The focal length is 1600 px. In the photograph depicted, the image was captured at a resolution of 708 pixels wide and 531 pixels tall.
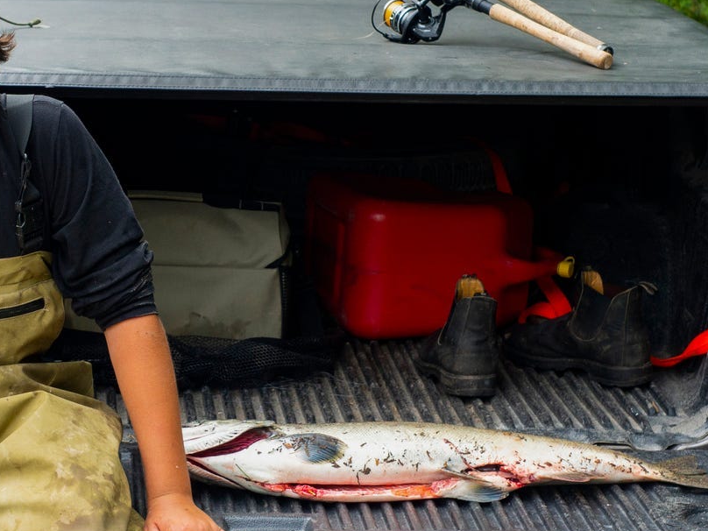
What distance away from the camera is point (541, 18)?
309cm

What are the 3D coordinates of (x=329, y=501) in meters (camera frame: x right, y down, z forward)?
(-0.04, 0.38, 2.57)

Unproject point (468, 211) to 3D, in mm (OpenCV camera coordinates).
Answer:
(242, -116, 3429)

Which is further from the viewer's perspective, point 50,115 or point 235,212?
point 235,212

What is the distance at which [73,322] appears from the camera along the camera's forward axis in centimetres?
330

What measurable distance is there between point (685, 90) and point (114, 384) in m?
1.20

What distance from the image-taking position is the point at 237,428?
2.75 metres

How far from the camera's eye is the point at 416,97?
2.60 metres

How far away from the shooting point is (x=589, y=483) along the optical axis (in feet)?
8.65

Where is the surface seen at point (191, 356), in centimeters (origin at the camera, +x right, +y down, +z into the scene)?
(-33, 18, 318)

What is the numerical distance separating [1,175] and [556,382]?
49.8 inches

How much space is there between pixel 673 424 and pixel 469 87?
0.77 m

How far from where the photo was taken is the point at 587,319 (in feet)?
10.7

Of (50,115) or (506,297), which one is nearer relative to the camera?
(50,115)

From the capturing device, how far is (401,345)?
11.5 feet

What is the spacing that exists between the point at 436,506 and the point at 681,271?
955 millimetres

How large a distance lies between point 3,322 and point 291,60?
27.0 inches

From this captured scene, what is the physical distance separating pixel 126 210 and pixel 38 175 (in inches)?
6.1

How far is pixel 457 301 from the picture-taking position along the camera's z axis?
125 inches

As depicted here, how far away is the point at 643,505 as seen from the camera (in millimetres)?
2568
